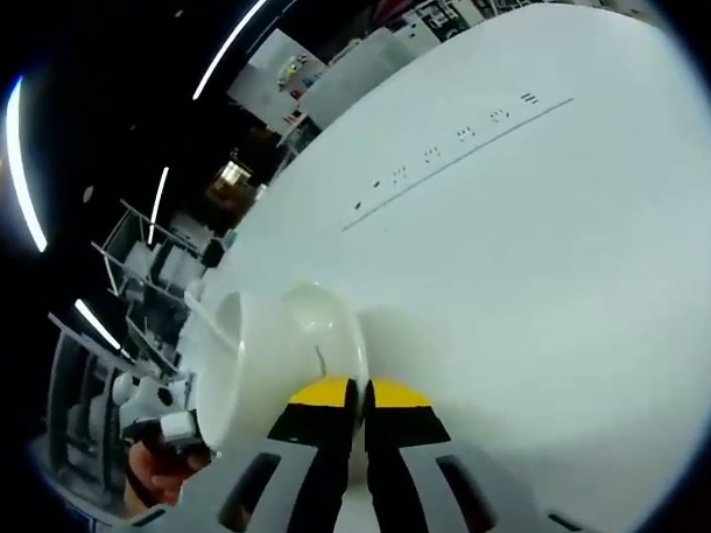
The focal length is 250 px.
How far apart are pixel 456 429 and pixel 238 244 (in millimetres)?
865

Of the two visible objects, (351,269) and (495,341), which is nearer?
(495,341)

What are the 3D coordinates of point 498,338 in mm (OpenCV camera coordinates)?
(73, 37, 108)

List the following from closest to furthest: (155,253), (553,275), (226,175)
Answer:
(553,275)
(155,253)
(226,175)

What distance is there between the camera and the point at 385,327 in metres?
0.169

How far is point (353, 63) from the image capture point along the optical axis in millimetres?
631

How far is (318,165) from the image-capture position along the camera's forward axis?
1.697ft

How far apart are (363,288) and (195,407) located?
53.9cm

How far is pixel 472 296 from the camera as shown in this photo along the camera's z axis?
0.131 metres

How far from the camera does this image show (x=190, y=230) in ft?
13.771

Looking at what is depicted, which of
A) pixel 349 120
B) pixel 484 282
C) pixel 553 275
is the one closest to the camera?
pixel 553 275

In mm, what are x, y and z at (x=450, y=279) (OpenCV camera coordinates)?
(60, 8, 148)

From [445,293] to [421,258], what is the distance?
38 millimetres

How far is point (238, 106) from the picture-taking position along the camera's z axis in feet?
13.190

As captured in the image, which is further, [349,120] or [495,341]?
[349,120]

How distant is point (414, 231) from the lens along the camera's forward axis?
194mm

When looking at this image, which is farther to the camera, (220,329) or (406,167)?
(406,167)

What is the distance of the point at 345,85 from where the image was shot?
2.277 ft

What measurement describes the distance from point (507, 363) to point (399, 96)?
0.500 metres

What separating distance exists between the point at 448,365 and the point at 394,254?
0.335ft

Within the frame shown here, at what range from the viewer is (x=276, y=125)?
4413 mm

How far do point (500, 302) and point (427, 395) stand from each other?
0.214 ft

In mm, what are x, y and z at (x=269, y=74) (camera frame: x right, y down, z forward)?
(-1291, -2867, 2682)
